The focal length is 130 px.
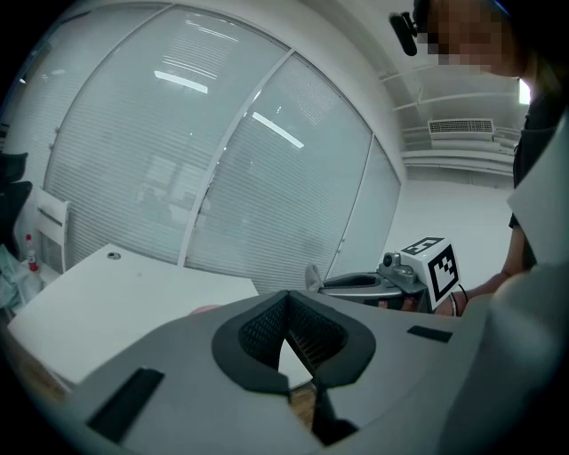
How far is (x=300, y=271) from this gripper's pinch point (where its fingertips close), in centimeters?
91.8

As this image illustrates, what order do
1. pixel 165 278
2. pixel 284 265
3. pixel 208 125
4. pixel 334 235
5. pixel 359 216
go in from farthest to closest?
pixel 359 216, pixel 334 235, pixel 284 265, pixel 208 125, pixel 165 278

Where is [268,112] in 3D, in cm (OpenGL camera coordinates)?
(-9.3, 64.8, -62.1)

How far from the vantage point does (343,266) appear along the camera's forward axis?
123.4cm

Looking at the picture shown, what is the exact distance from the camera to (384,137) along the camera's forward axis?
1.227m

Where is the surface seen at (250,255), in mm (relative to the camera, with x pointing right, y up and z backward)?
(-205, -169, -759)

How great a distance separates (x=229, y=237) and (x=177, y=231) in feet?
0.871

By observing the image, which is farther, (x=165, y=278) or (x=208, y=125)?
(x=208, y=125)

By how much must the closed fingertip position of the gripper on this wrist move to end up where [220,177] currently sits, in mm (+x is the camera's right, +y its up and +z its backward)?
(-323, 295, -488)

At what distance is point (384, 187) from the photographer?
4.497 ft

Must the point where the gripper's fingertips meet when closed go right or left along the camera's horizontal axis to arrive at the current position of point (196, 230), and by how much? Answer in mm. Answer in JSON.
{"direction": "left", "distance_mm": 444}

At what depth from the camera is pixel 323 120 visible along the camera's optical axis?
2.606 ft

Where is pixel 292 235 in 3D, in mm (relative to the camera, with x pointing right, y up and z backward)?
(50, -55, -869)

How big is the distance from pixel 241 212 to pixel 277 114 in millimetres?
616

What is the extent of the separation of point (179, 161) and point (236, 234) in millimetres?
458

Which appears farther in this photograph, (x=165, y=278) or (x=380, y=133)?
(x=380, y=133)

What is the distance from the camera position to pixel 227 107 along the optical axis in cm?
51.5

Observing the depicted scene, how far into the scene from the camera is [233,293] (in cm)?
56.2

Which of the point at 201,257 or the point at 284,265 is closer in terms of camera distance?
the point at 201,257

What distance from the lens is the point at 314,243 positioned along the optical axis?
97.6cm

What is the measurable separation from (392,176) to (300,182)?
1530mm

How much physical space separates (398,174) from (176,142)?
8.024 feet

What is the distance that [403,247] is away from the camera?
5.064 feet

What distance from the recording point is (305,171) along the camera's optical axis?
2.666 feet

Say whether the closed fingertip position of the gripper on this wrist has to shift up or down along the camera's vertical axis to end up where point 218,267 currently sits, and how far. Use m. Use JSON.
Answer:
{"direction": "down", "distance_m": 0.171}

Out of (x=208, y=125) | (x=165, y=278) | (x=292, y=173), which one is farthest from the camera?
(x=292, y=173)

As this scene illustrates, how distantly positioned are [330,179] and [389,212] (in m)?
1.292
